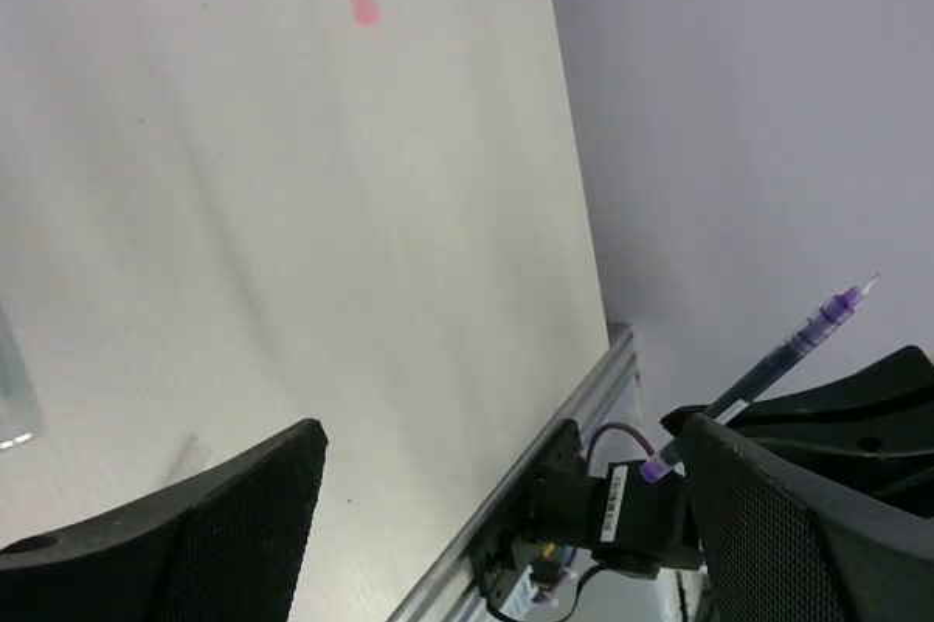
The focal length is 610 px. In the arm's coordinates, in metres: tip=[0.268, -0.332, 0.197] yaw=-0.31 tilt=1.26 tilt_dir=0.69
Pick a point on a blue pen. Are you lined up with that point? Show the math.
Blue pen: at (832, 315)
Spot straight below the gripper: (110, 412)
Error right in the picture ≈ 0.120 m
Error up in the picture ≈ 0.035 m
Picture right, in the arm's axes = (cos(yaw), sin(yaw)) = (cos(-0.31), sin(-0.31)) = (0.952, -0.305)
Picture up, in the arm's axes = (-sin(yaw), cos(yaw)) = (0.305, 0.952)
Move = error right × picture right + error up × picture up = 0.120 × (0.952, -0.305) + 0.035 × (0.305, 0.952) = (0.125, -0.003) m
New position = tip + move = (0.268, -0.332) + (0.125, -0.003) = (0.393, -0.335) m
Length of the move = √(0.125² + (-0.003)²) = 0.125 m
Lined up (within 0.02 m)? 0.125 ≥ 0.02, so no
